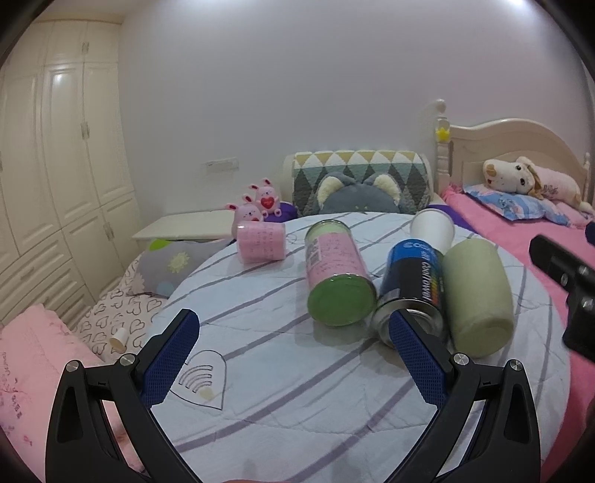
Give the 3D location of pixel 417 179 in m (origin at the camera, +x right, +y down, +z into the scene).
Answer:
(0.591, -0.306, 0.936)

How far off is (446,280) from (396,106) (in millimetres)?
1130

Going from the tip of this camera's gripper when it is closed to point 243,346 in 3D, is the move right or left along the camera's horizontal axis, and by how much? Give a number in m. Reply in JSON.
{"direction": "left", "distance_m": 0.047}

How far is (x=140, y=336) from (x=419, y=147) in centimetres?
160.2

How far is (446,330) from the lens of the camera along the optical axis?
176mm

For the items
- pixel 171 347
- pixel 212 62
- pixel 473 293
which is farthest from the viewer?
pixel 212 62

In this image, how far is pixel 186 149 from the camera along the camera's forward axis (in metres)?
1.329

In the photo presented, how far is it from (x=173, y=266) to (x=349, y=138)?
43.07 inches

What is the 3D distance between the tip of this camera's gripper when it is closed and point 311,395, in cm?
8.8

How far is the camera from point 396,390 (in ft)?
0.465

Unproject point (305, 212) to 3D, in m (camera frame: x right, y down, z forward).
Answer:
(0.062, -0.149, 1.068)

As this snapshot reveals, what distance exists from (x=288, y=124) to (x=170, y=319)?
1165mm

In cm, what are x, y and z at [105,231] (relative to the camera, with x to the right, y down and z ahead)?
(-141.6, -9.8, 131.8)

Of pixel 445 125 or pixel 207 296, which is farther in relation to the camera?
pixel 445 125

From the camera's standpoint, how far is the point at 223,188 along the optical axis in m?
1.406

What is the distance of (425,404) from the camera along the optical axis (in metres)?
0.122

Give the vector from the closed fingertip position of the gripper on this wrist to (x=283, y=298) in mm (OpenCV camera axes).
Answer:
(-10, 30, 136)

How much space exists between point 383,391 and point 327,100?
123.6 cm

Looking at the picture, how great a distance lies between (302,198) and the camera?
107.6 cm

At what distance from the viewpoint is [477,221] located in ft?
2.340

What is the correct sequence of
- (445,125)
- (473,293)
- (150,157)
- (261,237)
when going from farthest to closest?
(150,157)
(445,125)
(261,237)
(473,293)

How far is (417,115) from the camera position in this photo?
0.935m

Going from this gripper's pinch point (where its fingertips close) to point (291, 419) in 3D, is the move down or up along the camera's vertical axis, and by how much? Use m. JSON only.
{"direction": "down", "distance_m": 0.095}

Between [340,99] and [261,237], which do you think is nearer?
[261,237]

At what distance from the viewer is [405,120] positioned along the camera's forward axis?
3.169ft

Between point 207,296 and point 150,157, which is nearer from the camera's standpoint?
point 207,296

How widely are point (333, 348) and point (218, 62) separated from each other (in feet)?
4.975
